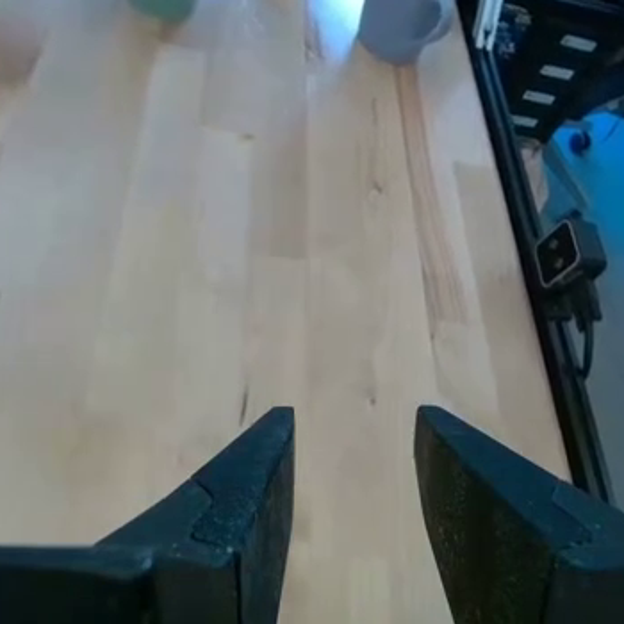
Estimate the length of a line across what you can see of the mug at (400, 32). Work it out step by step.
Physical size ≈ 9.1 cm
Opposite edges: (359, 32), (446, 32)
Apparent size = 446 - 359 = 87 px
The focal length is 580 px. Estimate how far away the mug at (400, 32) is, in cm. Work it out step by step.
Depth = focal length · physical size / apparent size = 580 · 9.1 / 87 = 60.7 cm
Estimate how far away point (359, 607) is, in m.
0.334
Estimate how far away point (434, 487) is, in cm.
9.2
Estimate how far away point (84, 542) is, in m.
0.318
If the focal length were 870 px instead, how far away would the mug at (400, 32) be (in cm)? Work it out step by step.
Depth = focal length · physical size / apparent size = 870 · 9.1 / 87 = 91.0 cm
